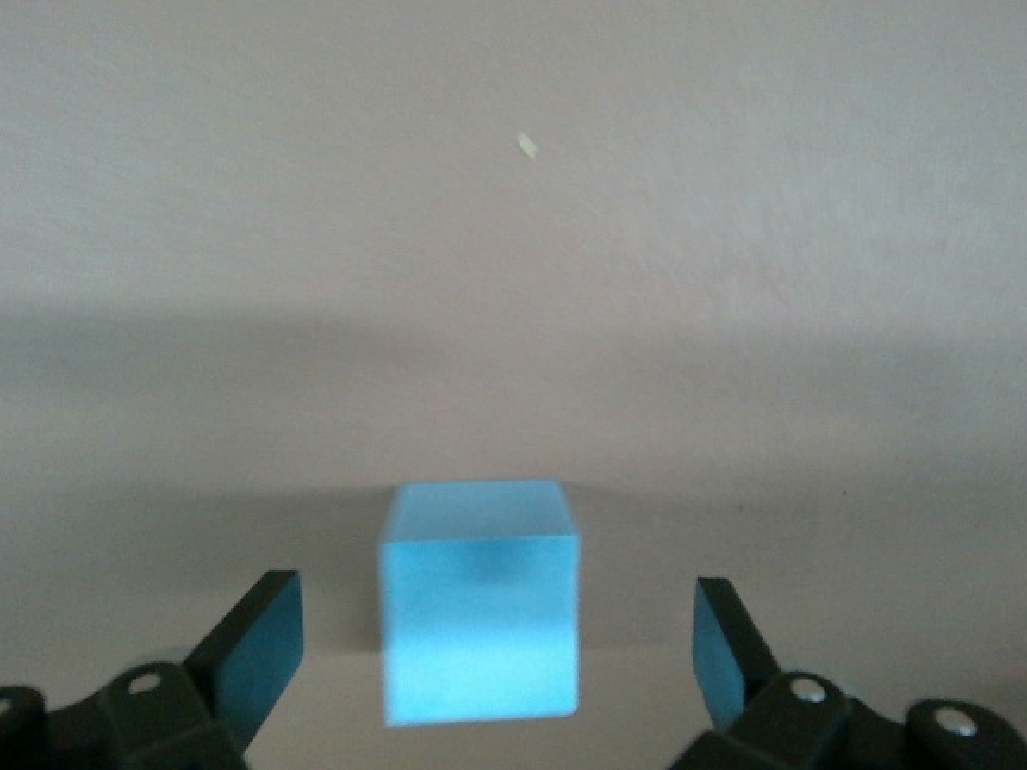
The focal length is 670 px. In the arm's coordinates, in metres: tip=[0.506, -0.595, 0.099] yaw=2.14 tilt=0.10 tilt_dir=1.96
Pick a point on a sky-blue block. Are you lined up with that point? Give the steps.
Sky-blue block: at (479, 555)
Going straight down, the gripper lands at: (495, 564)
Offset right in the picture ≈ -0.004 m
Offset up in the picture ≈ 0.004 m
Picture right, in the arm's axes = (cos(yaw), sin(yaw)) = (cos(2.14), sin(2.14)) = (-0.539, 0.842)
Picture up, in the arm's axes = (-sin(yaw), cos(yaw)) = (-0.842, -0.539)
Move = offset right × picture right + offset up × picture up = -0.004 × (-0.539, 0.842) + 0.004 × (-0.842, -0.539) = (-0.001, -0.006) m
Target = tip + move = (0.506, -0.595) + (-0.001, -0.006) = (0.505, -0.601) m
Distance to move = √((-0.001)² + (-0.006)²) = 0.006 m
Lined up (within 0.02 m)? 0.006 < 0.02, so yes
